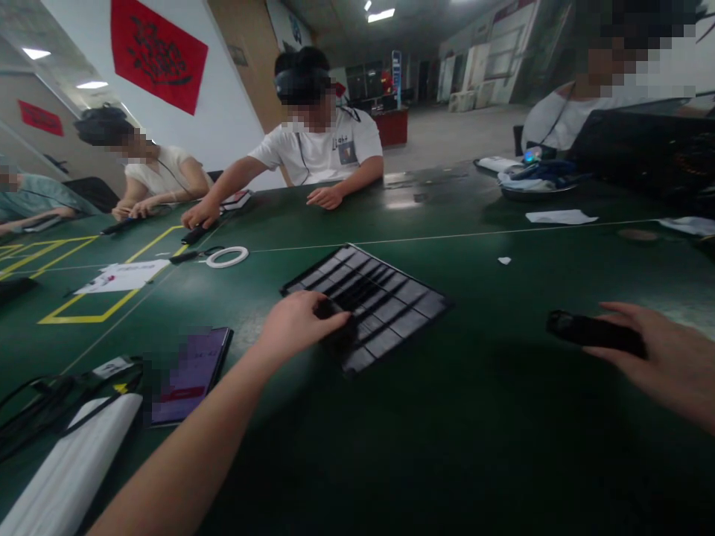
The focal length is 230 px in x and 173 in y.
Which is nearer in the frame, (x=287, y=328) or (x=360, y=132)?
(x=287, y=328)

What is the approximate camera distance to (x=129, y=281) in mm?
572

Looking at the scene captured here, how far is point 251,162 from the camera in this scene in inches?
34.88

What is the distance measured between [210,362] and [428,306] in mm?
337

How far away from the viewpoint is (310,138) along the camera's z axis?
3.255ft

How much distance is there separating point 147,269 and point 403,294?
740 millimetres

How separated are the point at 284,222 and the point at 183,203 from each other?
815 mm

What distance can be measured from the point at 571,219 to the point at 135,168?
1.946 m

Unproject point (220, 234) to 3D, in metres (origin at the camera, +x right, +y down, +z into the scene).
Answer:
(-0.450, -0.144, 0.717)

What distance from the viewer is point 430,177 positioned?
0.908 m

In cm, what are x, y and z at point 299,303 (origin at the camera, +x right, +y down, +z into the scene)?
(-7.0, 5.7, 27.3)

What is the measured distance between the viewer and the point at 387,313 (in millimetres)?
296

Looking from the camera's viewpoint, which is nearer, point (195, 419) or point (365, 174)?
point (195, 419)

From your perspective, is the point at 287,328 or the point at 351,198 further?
the point at 351,198

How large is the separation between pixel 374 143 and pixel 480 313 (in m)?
0.968

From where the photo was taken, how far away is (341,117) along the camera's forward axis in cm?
92.8

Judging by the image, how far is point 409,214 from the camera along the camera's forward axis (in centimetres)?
67.1

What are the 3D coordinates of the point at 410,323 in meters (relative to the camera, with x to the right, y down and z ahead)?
(0.060, 0.084, 0.274)

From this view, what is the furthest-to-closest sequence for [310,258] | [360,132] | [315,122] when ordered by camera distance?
[360,132]
[315,122]
[310,258]

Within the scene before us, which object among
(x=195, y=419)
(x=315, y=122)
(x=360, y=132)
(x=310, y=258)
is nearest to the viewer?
(x=195, y=419)

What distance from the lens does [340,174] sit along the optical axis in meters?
1.031

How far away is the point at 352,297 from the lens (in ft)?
1.085

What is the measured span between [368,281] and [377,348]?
11.9 cm
